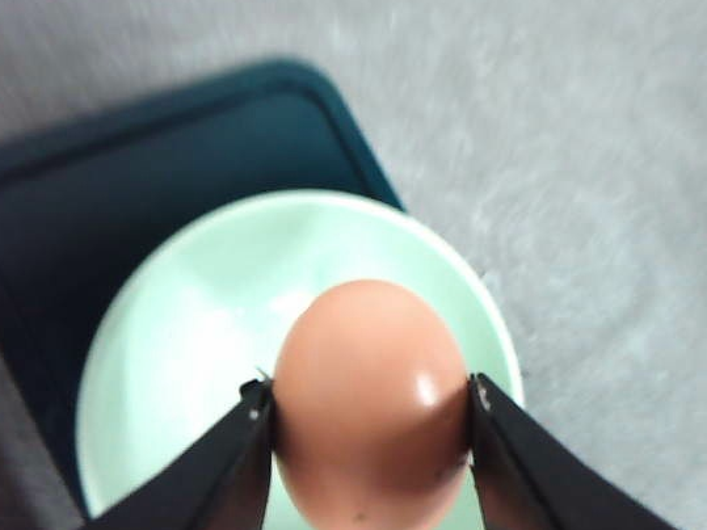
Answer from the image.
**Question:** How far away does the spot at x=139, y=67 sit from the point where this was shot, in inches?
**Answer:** 10.0 inches or so.

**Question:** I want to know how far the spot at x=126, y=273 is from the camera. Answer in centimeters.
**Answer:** Roughly 23.2 centimeters.

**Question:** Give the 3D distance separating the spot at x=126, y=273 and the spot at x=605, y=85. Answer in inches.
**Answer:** approx 10.6 inches

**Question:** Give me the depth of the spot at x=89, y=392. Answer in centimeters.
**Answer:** The spot at x=89, y=392 sits about 17.0 centimeters away.

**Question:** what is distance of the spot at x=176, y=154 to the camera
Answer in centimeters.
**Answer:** Around 24.7 centimeters.

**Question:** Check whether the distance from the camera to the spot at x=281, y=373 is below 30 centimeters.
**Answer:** yes

